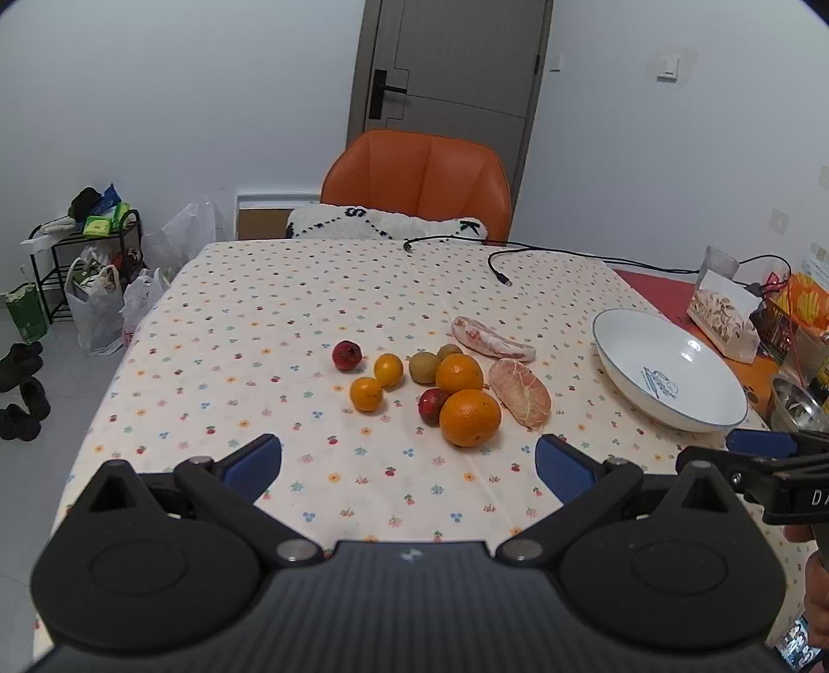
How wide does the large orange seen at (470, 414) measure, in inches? About 1.7 inches
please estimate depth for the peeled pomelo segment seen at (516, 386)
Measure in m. About 0.311 meters
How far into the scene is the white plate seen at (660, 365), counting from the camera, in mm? About 386 millimeters
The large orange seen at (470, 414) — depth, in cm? About 25.1 centimeters
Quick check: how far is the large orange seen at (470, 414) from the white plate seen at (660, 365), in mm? About 290 millimeters
